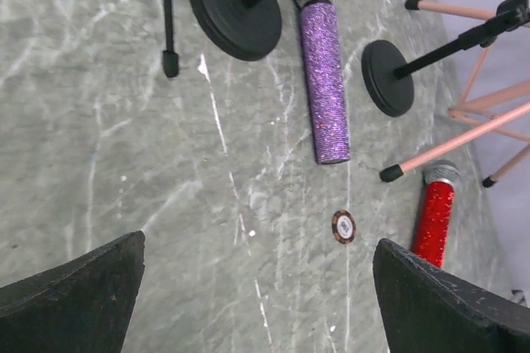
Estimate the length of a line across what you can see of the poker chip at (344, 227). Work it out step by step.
Physical size ≈ 3.8 cm
Edges: (342, 210), (346, 243)
Size in the image = √((346 - 342)² + (243 - 210)²) = 33 px
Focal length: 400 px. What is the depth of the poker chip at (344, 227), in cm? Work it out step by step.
Depth = focal length · physical size / size in the image = 400 · 3.8 / 33 = 46.1 cm
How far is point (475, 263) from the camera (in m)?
0.679
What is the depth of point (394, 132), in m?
0.577
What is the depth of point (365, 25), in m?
0.579
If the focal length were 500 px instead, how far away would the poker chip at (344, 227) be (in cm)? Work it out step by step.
Depth = focal length · physical size / size in the image = 500 · 3.8 / 33 = 57.6 cm
